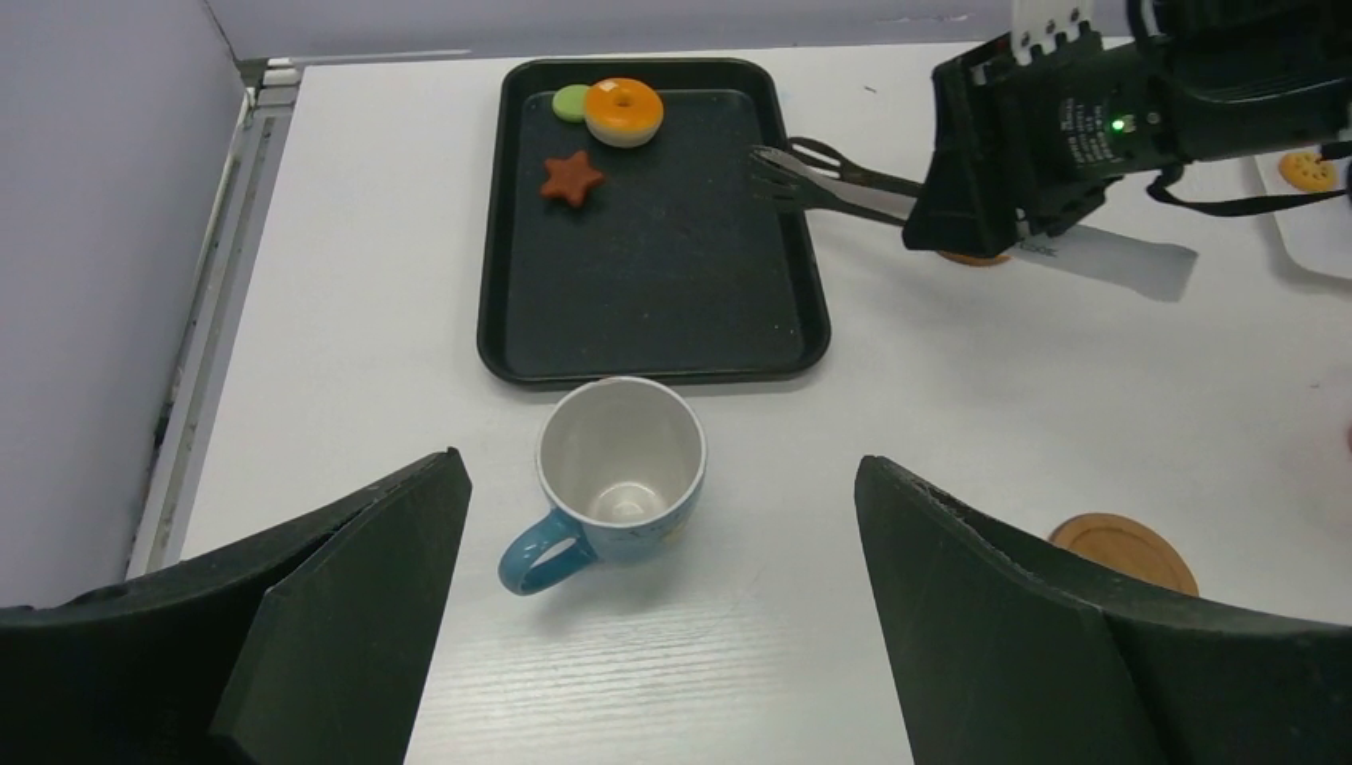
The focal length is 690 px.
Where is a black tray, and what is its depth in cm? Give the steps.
Position in the image: (654, 286)
Opposite edges: (488, 225), (800, 216)
Apparent size = √((800 − 488)² + (225 − 216)²) = 312 px
Actual size ≈ 24.0 cm
Depth = focal length × actual size / apparent size = 690 × 24.0 / 312 = 53.1 cm
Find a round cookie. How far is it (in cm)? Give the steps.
Position in the image: (622, 104)
Opposite edges: (584, 113), (664, 113)
Apparent size = 664 − 584 = 80 px
Actual size ≈ 6.7 cm
Depth = focal length × actual size / apparent size = 690 × 6.7 / 80 = 57.8 cm
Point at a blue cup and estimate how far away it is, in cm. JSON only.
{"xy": [622, 453], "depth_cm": 40.0}
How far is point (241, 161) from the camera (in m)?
0.606
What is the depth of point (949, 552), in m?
0.098
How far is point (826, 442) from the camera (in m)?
0.457
